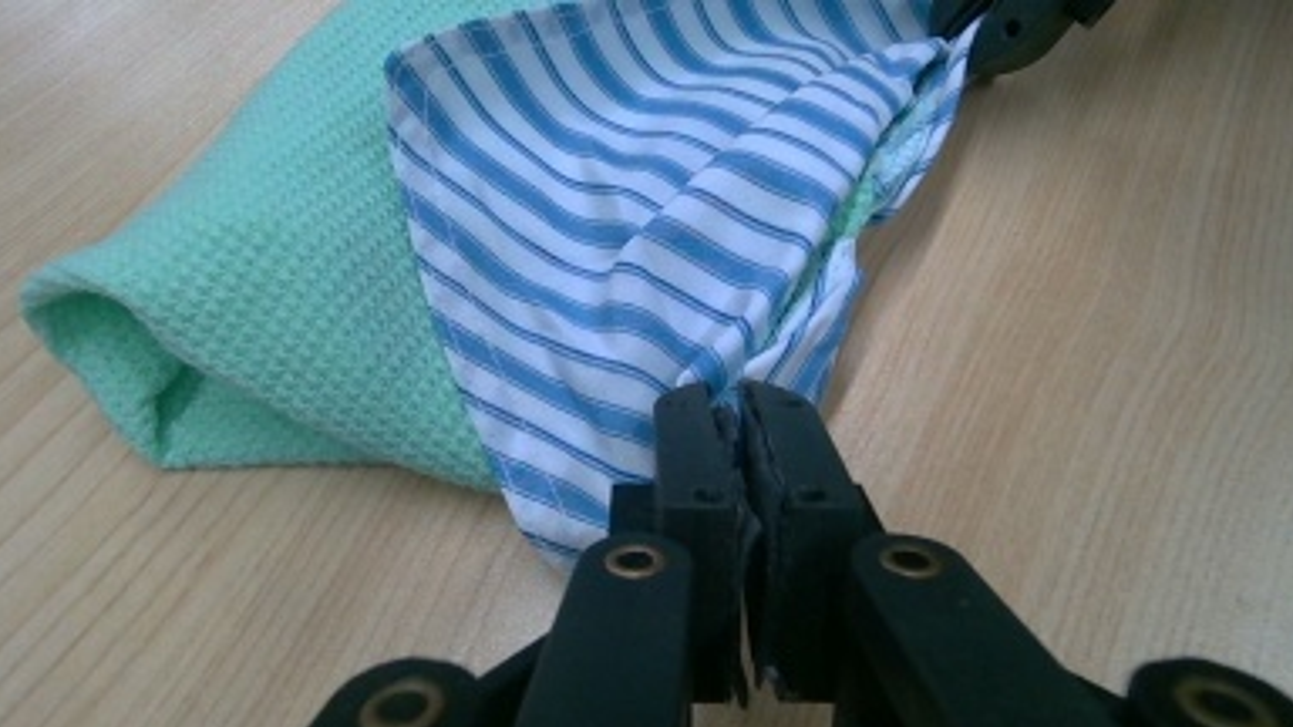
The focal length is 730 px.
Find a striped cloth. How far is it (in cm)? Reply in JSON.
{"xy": [658, 146], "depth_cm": 15.7}
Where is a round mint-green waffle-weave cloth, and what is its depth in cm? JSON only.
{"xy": [237, 321], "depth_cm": 11.5}
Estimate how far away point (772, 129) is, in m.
0.141
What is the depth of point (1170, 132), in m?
0.154
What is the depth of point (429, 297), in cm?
12.8
